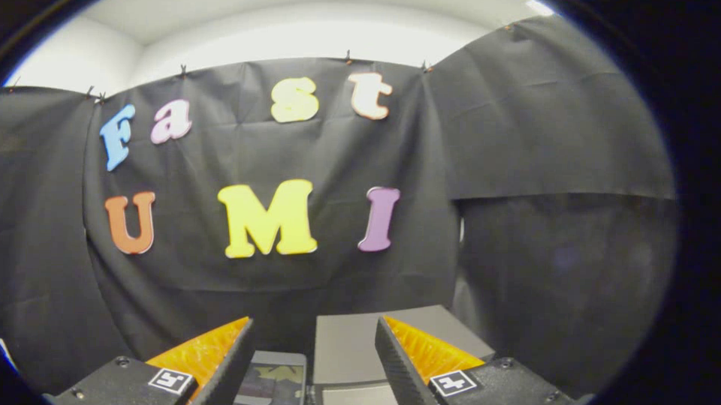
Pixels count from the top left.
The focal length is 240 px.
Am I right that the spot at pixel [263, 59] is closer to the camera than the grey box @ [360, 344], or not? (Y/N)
N
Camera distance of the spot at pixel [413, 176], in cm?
100.9 cm
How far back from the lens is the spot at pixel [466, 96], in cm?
81.8 cm
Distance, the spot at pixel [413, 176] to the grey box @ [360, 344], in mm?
767 mm
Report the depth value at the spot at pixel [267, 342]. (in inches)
33.7 in
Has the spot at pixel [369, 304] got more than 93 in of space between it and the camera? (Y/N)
N
